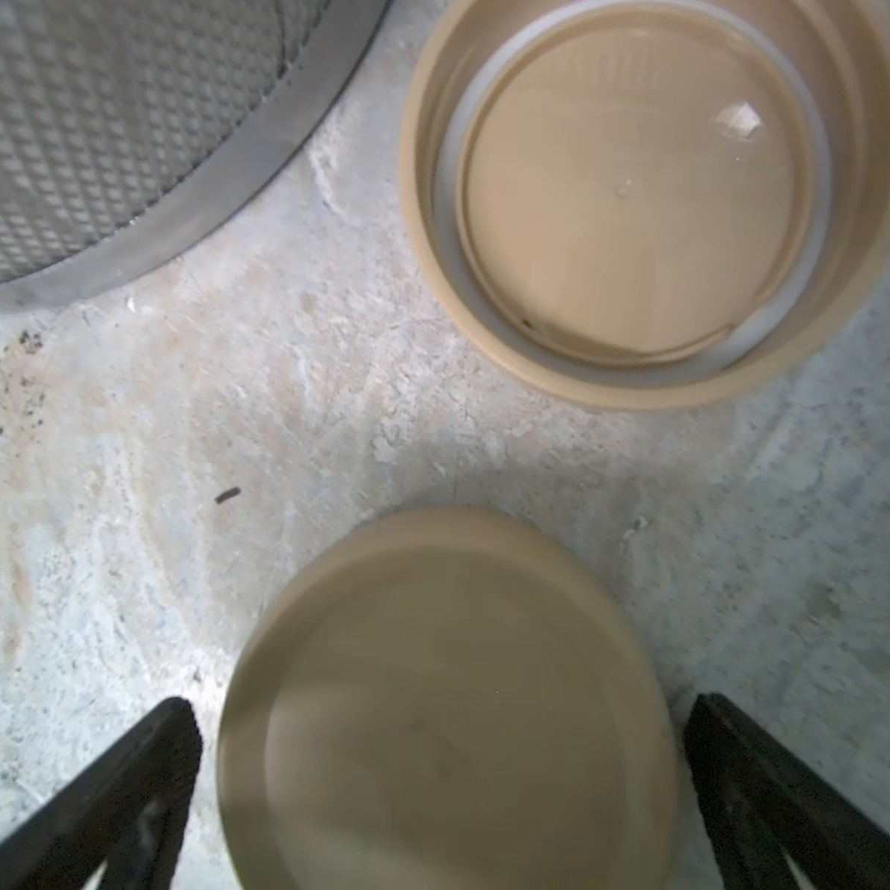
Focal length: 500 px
- How far to the left or right of where the gripper is pointing is the tan lid near (504,795)?
- Just about 0.011 m to the right.
- how far away is the tan lid near (504,795) from the camera in this shot
- I'd say 0.081 m.
